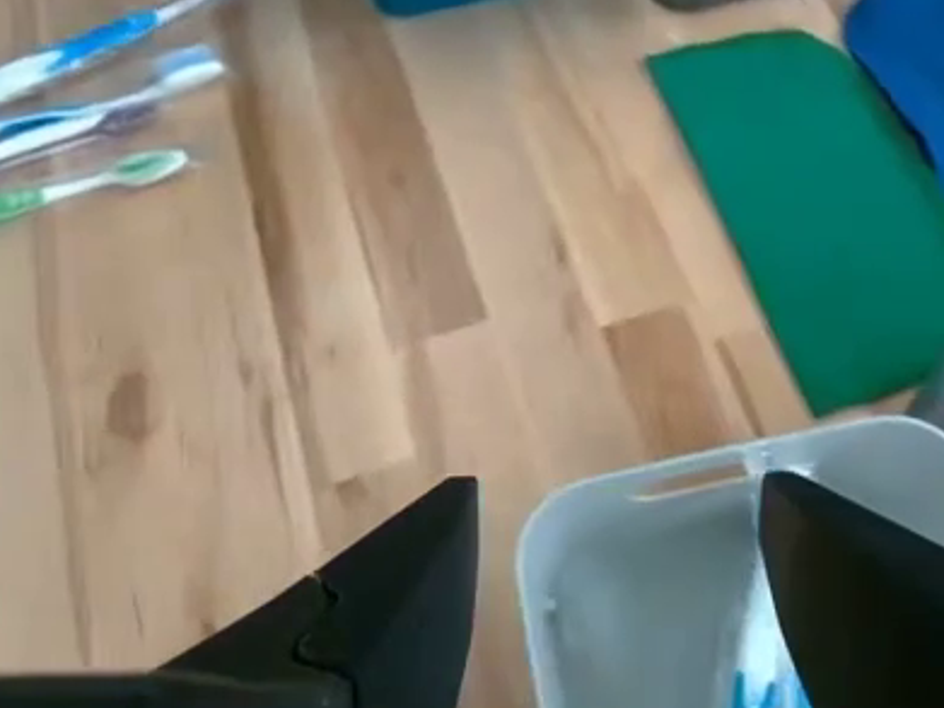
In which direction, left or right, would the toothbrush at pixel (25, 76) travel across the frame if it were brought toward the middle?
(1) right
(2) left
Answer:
(1) right
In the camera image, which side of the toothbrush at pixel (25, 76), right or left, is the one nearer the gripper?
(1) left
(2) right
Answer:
(2) right
